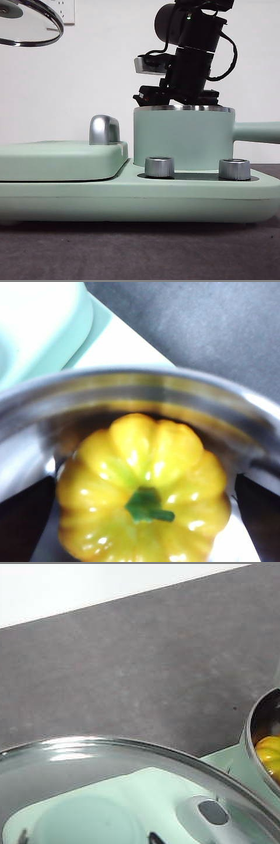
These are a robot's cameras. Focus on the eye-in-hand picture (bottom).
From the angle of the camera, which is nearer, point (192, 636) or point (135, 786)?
point (135, 786)

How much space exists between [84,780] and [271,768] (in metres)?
0.234

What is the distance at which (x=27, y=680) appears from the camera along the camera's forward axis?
0.594m

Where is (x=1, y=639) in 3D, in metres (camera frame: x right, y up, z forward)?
(-0.202, 0.095, 0.655)

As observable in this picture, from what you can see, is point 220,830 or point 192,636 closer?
point 220,830

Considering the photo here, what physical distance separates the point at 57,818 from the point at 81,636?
58.3 centimetres

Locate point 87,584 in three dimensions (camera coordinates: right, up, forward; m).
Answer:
(-0.080, 0.180, 0.698)

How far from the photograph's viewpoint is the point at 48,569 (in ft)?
2.119

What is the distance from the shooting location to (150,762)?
0.193 meters

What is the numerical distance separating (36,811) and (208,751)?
15.13 inches

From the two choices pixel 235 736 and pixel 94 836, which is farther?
pixel 235 736

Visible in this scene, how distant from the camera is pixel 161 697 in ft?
1.919

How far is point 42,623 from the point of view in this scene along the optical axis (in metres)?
0.691

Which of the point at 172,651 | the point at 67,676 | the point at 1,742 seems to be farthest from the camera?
the point at 172,651

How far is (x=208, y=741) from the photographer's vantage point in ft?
1.759

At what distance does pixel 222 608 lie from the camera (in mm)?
746

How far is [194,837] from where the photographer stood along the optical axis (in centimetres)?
17.3

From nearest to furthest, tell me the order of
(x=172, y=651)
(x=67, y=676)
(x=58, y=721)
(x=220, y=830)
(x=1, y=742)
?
(x=220, y=830) → (x=1, y=742) → (x=58, y=721) → (x=67, y=676) → (x=172, y=651)

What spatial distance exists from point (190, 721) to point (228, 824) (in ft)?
1.263

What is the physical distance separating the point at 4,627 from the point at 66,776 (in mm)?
539

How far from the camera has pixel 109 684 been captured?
59.8cm

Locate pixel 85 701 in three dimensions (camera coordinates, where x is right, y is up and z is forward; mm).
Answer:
(-69, 4, 572)

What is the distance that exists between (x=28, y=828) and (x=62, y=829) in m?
0.046
